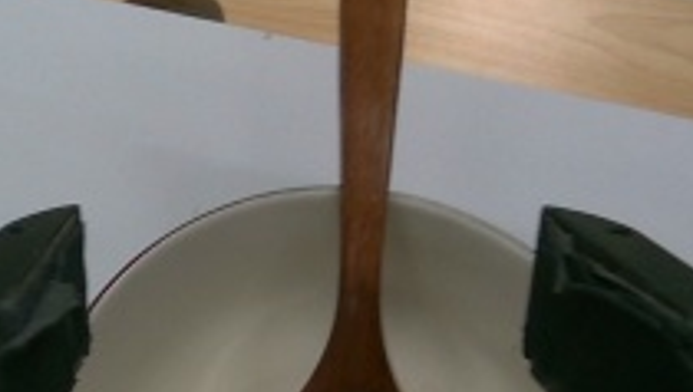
Prompt: From the camera, how far is point x=1, y=80? No need to be exact.
Response: 26 cm.

Prompt: If you stretched a string from point x=1, y=80 straight to point x=193, y=232, how long would it be? No need to be exact.
Response: 16 cm.

Prompt: distance from camera to point x=143, y=291? No need to be exact.
Response: 15 cm.

Prompt: is point x=193, y=64 further away than 70 cm from cam
Response: No.

